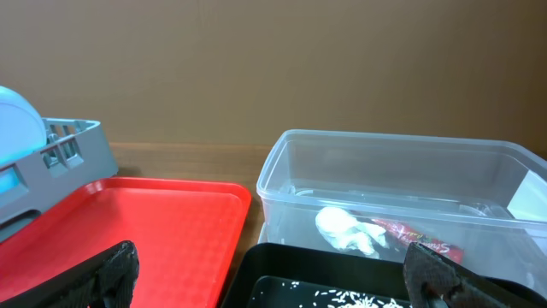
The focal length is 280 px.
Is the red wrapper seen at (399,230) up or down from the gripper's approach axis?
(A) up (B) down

(B)

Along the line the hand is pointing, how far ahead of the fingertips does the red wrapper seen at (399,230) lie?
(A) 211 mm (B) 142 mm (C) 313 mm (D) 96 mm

(B)

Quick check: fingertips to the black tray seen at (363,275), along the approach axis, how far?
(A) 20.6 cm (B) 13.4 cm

(B)

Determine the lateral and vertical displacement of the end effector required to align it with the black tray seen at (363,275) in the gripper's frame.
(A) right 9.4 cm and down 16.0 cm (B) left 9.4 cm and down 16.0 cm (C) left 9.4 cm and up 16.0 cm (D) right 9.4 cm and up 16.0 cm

(A)

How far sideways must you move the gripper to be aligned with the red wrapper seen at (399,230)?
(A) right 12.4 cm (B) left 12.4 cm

(A)

